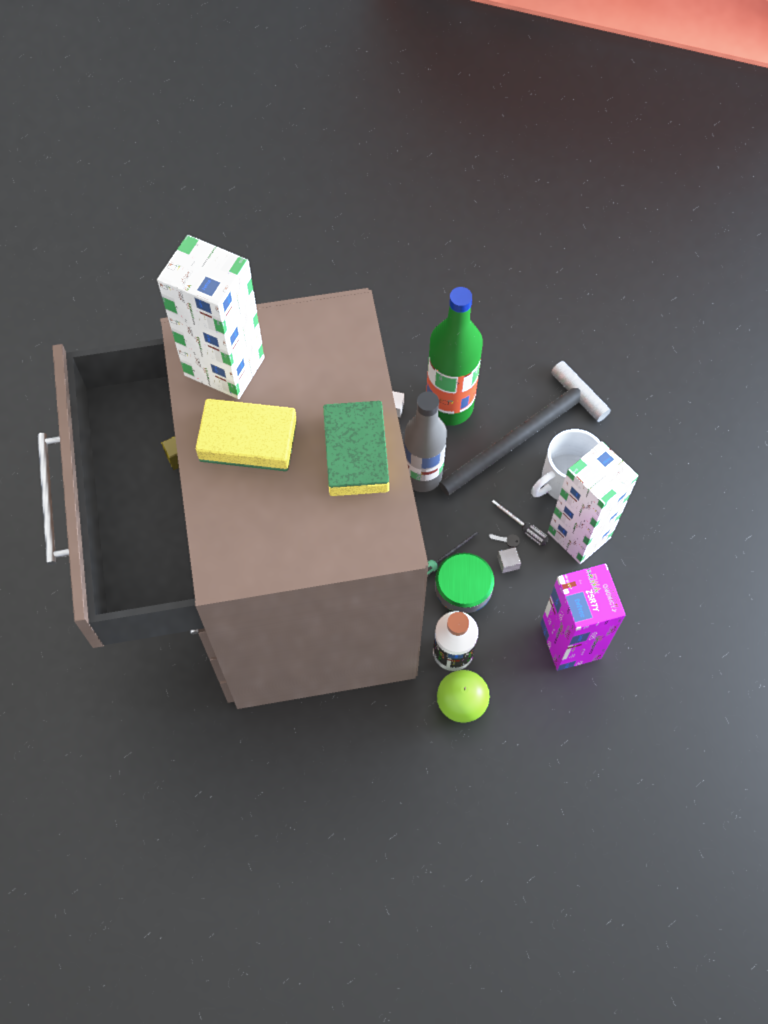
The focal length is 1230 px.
Operator: Estimate the camera's range to pixel column 230, row 654. Report lengths in feet. Leave out the unit.
Robot: 5.0
Operator: Estimate the camera's range to pixel column 331, row 929. Report lengths in feet. Leave out the unit.
Robot: 5.3
Operator: Estimate the camera's range to the bottle near column 455, row 360. Report lengths in feet. Leave out the unit.
Robot: 5.7
Operator: Estimate the camera's range to the hammer near column 531, row 426. Report lengths in feet. Leave out the unit.
Robot: 6.2
Operator: Estimate the camera's range to the screwdriver near column 526, row 527. Report lengths in feet. Leave out the unit.
Robot: 6.0
Operator: Estimate the camera's range to pixel column 199, row 500. Report lengths in feet. Leave out the unit.
Robot: 4.6
